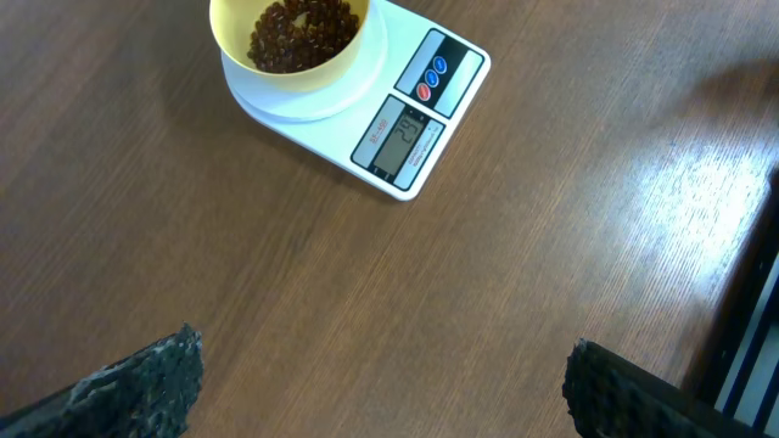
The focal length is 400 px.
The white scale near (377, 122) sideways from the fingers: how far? left: 0.4 inches
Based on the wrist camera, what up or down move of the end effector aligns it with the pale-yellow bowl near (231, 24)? up: 2.9 inches
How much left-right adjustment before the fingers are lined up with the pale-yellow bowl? left: 4.9 inches
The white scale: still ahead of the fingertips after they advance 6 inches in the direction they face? yes
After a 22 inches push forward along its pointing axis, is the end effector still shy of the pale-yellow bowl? no
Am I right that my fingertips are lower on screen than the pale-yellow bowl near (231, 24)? yes
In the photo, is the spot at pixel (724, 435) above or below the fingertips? below
